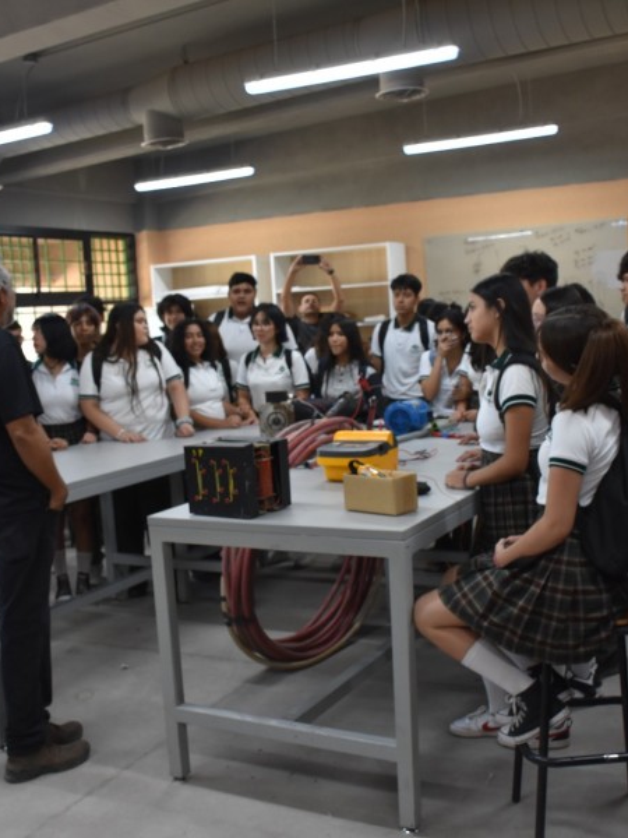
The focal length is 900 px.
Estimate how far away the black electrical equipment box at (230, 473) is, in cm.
263.5
